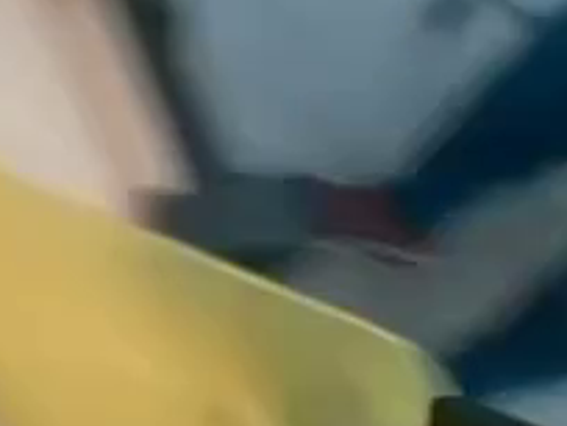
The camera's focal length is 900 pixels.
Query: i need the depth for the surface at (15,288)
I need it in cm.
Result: 24.2 cm
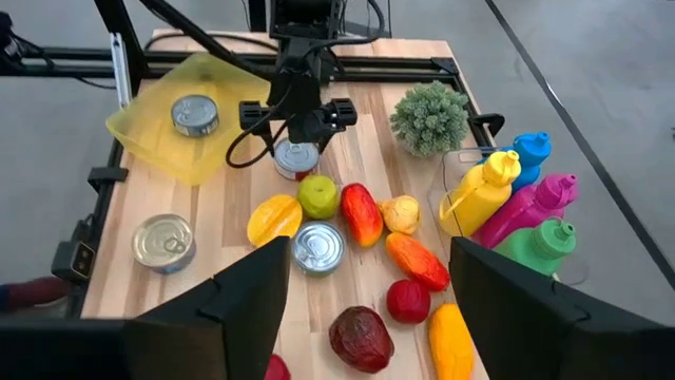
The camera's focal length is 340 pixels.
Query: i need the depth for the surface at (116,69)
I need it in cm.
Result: 65.8 cm
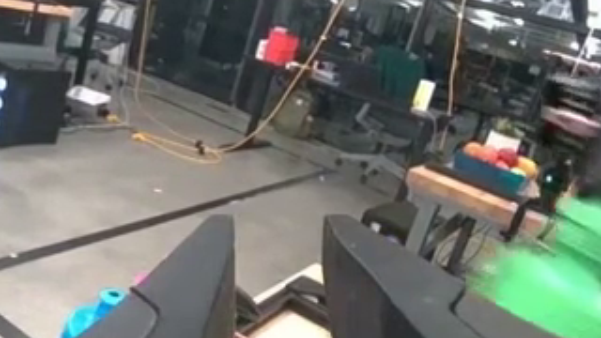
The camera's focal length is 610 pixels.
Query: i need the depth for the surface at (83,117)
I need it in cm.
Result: 459.6 cm
